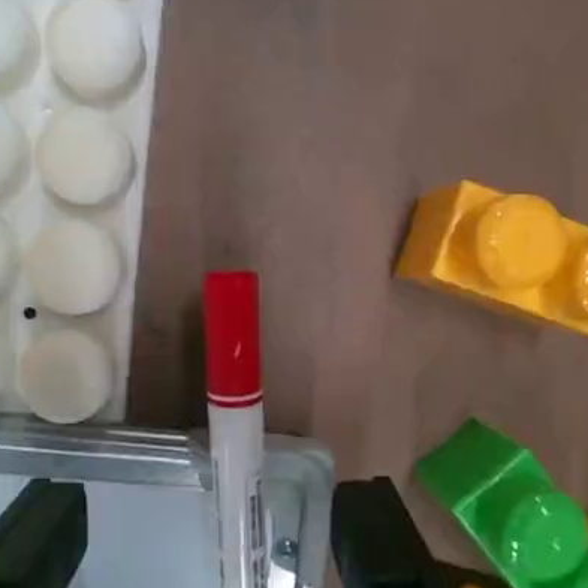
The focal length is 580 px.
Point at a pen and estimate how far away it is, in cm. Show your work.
Location: (231, 394)
Opposite edges: (212, 468), (260, 467)
Apparent span = sqrt((260 - 212)^2 + (468 - 467)^2) = 48 px
Actual span ≈ 1.4 cm
Distance = focal length * actual span / apparent span = 580 * 1.4 / 48 = 16.9 cm
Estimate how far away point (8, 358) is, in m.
0.170
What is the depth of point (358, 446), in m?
0.213
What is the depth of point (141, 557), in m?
0.182
